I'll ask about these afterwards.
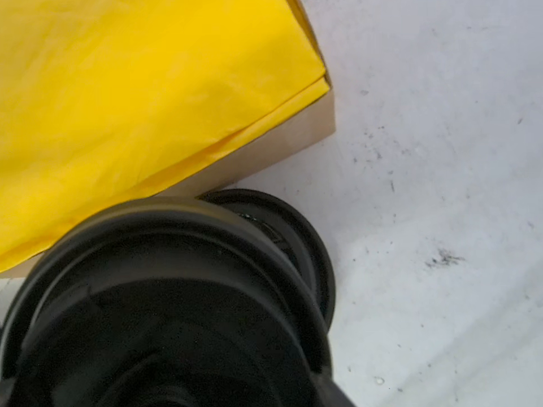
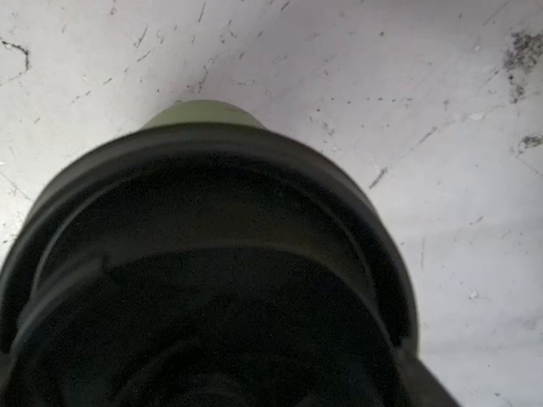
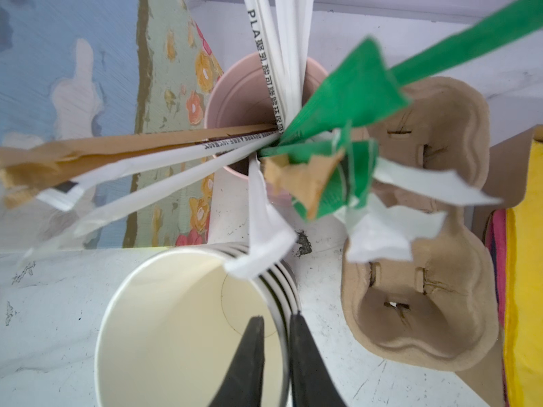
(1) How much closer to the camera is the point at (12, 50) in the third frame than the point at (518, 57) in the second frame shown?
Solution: 117 mm
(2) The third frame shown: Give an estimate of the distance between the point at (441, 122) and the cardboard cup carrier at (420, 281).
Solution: 137 mm
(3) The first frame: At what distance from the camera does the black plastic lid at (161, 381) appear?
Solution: 80 mm
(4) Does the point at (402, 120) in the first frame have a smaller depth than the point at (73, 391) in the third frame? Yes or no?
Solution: yes
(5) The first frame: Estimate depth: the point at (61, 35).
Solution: 190 mm
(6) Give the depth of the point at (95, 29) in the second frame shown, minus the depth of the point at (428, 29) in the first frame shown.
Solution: -33 mm
